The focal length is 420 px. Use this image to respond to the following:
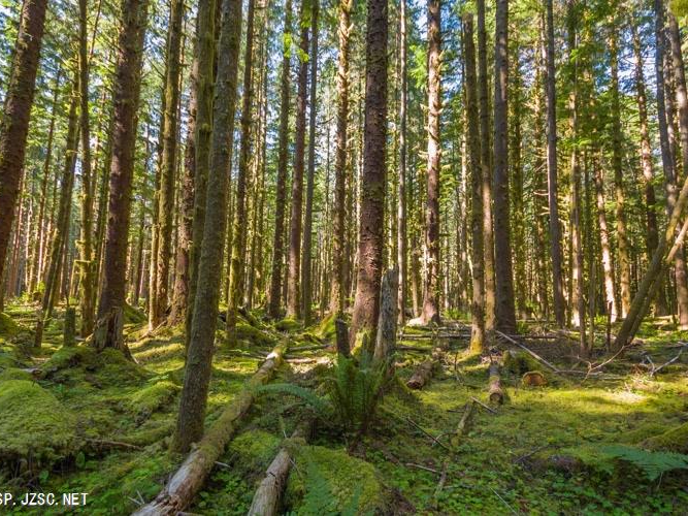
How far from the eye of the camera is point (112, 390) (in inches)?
211

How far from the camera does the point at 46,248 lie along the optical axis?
1195 inches

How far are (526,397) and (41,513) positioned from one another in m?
5.60

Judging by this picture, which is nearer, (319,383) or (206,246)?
(206,246)

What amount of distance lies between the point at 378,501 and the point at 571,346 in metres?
8.40

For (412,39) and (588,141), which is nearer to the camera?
(588,141)

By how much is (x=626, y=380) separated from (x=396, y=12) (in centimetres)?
2090

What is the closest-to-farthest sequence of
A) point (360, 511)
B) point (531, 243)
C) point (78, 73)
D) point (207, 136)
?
point (360, 511)
point (207, 136)
point (78, 73)
point (531, 243)

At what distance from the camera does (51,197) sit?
37780mm

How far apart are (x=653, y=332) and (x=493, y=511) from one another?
15.4 m

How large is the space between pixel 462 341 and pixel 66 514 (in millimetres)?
10252

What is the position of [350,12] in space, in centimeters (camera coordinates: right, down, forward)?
(16, -650, 1104)

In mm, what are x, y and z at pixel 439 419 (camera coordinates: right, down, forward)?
(1101, 1852, 4773)

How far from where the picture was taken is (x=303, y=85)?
1584cm

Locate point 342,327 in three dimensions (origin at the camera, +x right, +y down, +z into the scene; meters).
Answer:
(-0.01, 0.85, 5.11)

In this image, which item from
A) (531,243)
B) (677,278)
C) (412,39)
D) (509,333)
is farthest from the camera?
(531,243)

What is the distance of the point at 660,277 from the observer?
156 inches

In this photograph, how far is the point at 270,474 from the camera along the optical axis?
2679 mm

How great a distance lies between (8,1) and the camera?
24.2 ft

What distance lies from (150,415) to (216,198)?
8.57ft

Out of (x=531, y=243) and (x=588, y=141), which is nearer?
(x=588, y=141)

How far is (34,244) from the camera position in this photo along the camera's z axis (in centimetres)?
2999

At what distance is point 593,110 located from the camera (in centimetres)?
1433
